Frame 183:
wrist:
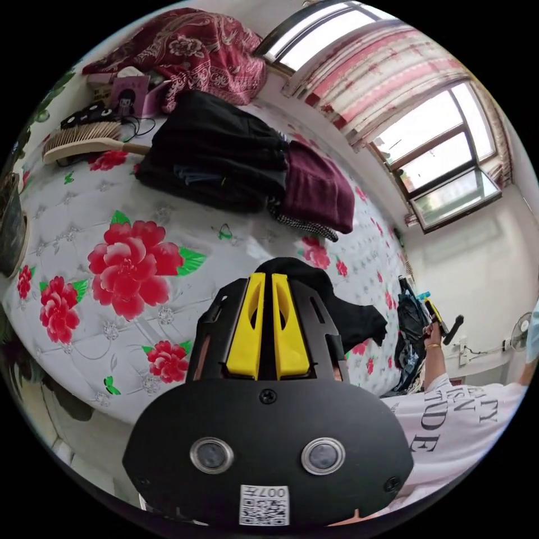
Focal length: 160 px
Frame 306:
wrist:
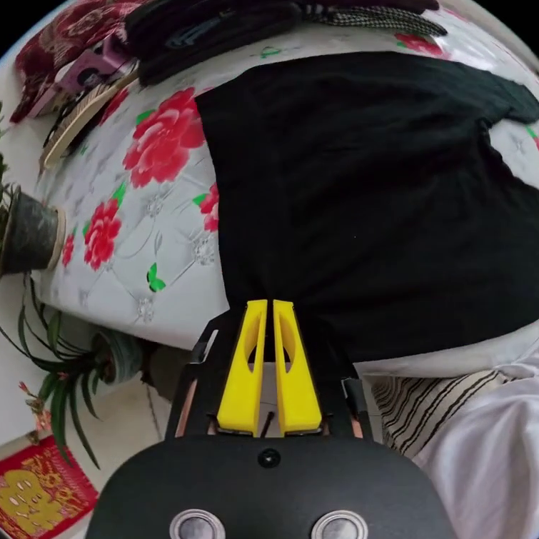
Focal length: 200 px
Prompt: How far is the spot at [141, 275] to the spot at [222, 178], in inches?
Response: approx. 7.1 inches

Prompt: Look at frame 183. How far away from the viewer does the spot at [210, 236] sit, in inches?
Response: approx. 15.3 inches

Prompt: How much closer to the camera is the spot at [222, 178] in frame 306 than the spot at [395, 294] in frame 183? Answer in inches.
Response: 35.5 inches

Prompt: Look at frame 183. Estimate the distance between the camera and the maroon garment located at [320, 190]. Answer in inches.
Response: approx. 18.4 inches

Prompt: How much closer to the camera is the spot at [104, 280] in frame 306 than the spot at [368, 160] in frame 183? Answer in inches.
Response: 42.7 inches

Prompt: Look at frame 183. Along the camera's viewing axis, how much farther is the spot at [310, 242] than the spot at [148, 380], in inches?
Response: approx. 16.1 inches

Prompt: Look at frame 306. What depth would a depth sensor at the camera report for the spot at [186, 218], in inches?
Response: approx. 10.2 inches

